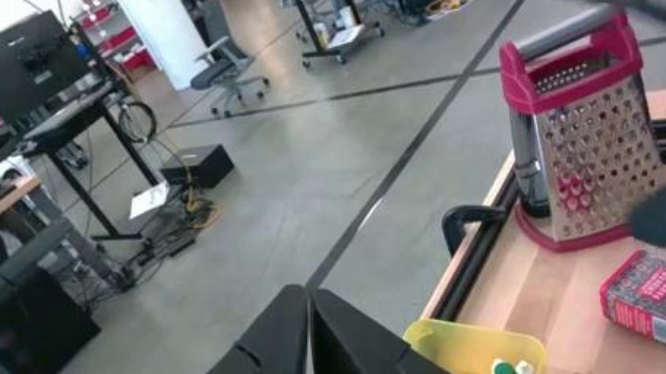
The maximum extent of the grater near <586, 152> is roughly 24.4cm.
In camera coordinates, the grater near <586, 152> has a depth of 48.7cm.
